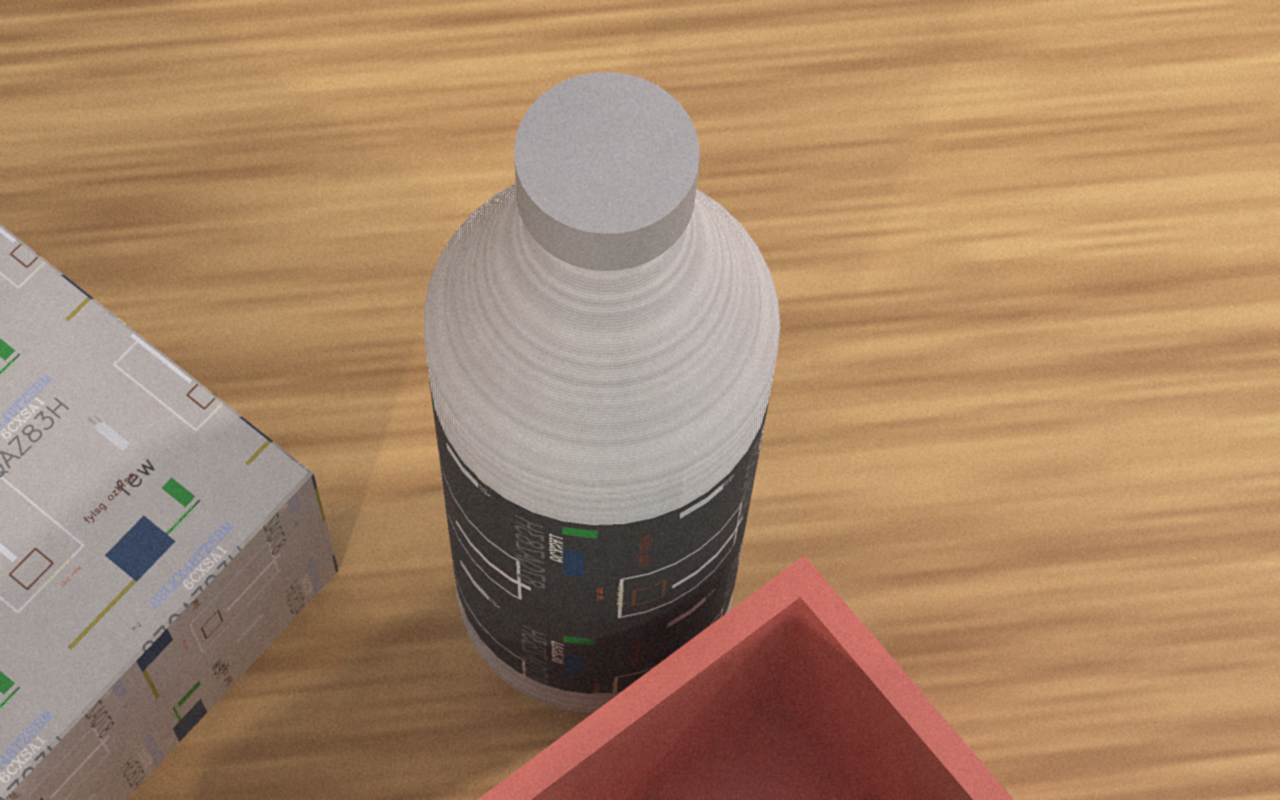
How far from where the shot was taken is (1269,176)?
62.5 centimetres

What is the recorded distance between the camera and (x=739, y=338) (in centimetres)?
42.9

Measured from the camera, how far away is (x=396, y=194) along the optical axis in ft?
2.020

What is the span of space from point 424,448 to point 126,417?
8.9 cm

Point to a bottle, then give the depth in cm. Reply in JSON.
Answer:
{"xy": [598, 395], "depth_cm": 41.8}

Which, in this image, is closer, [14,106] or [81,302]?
[81,302]

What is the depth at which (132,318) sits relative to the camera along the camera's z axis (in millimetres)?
599

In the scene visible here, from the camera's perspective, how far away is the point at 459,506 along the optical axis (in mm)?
484

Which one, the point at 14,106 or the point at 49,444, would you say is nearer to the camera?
the point at 49,444

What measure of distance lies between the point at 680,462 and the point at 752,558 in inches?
5.86

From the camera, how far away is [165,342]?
597 mm

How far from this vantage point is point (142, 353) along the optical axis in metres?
0.527

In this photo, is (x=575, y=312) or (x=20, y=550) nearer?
(x=575, y=312)

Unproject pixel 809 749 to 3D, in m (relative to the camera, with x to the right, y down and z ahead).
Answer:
(0.039, 0.081, 0.556)

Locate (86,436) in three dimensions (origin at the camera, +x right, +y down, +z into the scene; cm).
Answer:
(-11.9, 0.8, 51.8)

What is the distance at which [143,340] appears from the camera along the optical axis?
20.79 inches

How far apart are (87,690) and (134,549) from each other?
32mm

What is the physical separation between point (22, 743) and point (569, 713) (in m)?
0.130
